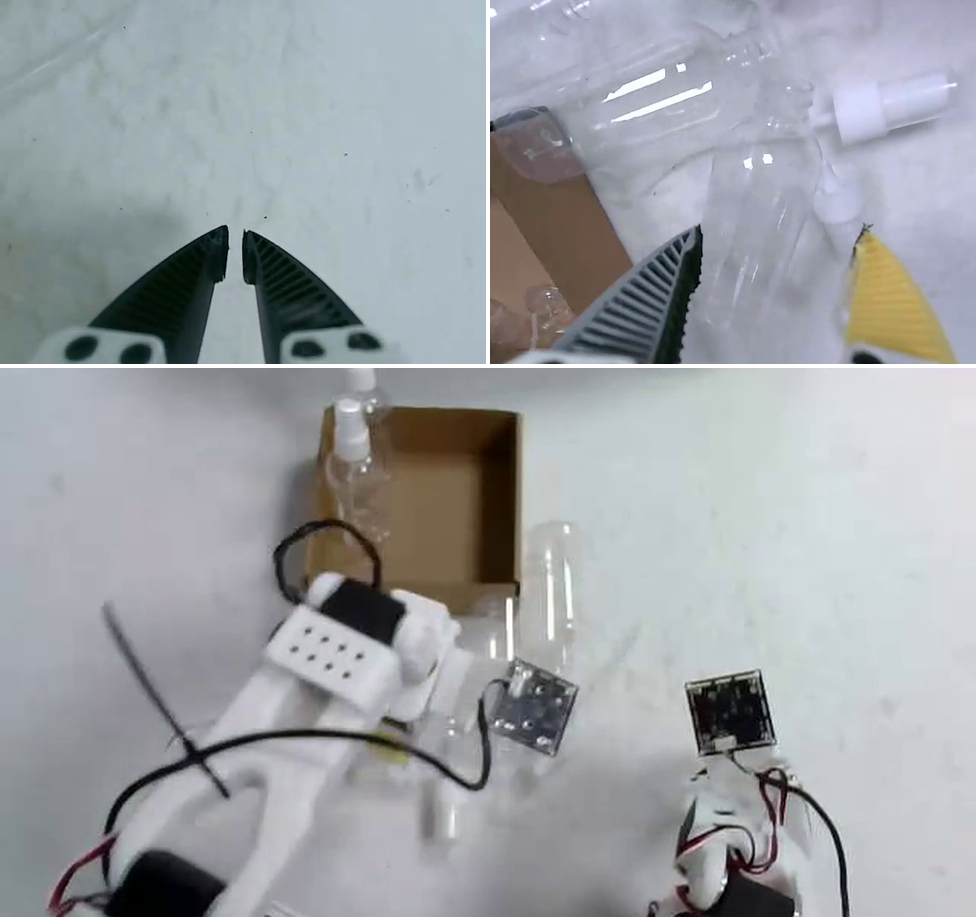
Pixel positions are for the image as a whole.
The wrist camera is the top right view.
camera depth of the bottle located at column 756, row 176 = 18.1 cm.
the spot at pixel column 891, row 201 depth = 17.1 cm.
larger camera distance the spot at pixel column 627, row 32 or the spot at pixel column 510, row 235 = The spot at pixel column 510, row 235.
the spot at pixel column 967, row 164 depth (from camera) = 15.8 cm.
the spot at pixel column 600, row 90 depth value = 17.8 cm.
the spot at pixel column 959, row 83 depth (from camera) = 14.6 cm.
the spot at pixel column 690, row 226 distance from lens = 20.0 cm.
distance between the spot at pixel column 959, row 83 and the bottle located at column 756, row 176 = 9.4 cm.
